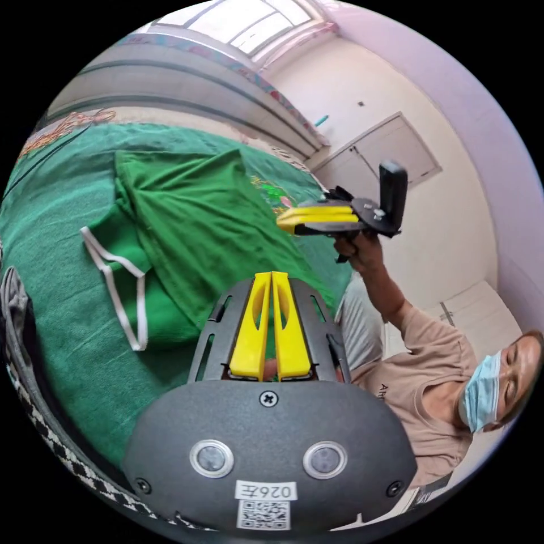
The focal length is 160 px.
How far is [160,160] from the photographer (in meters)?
0.339

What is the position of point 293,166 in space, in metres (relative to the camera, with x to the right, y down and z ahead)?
(0.167, -0.954, 1.179)

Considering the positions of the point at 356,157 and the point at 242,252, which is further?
the point at 356,157

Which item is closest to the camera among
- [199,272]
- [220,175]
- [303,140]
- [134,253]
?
[134,253]

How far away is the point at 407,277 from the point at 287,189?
378.5 centimetres

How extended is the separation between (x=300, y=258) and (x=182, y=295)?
47.5 centimetres

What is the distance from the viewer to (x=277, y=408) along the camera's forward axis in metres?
0.043

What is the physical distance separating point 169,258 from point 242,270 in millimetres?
177

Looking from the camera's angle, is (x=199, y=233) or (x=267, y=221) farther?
(x=267, y=221)

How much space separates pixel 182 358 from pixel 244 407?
0.894 feet

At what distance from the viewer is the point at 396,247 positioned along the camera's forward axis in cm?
291.8

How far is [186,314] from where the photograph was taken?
258mm

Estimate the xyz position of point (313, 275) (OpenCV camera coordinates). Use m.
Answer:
(0.167, -0.009, 0.667)

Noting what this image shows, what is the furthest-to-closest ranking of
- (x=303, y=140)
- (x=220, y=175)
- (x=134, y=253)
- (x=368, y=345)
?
(x=303, y=140) → (x=368, y=345) → (x=220, y=175) → (x=134, y=253)

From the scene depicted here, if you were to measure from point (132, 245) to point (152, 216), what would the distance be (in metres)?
0.074

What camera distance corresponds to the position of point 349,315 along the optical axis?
857mm

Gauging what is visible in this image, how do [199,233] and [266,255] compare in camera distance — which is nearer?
[199,233]

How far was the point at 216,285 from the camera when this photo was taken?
1.086ft

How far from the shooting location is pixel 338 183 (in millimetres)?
3045

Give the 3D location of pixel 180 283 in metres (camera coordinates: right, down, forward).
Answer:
(-0.178, 0.012, 0.274)

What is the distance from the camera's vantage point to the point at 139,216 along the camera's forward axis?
24.5 cm

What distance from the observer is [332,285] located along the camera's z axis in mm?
782

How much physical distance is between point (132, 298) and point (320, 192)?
1.675 metres
